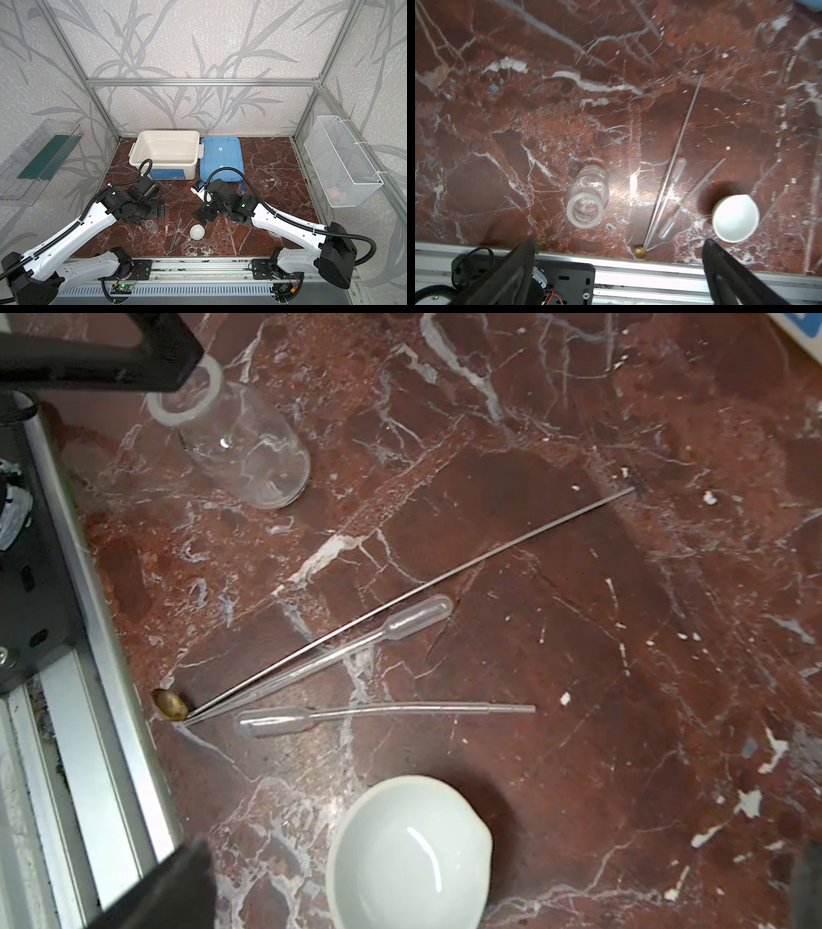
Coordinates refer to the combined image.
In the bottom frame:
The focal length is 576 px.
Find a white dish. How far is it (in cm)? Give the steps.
Position in the image: (407, 872)
Opposite edges: (328, 860), (488, 894)
Size in pixels = sqrt((488 - 328)**2 + (894 - 860)**2) = 164 px
Real size ~ 6.6 cm
Distance from the camera = focal length * real size / size in pixels = 576 * 6.6 / 164 = 23.2 cm
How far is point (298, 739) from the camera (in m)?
0.273
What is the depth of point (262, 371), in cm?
35.0
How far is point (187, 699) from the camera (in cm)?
28.8
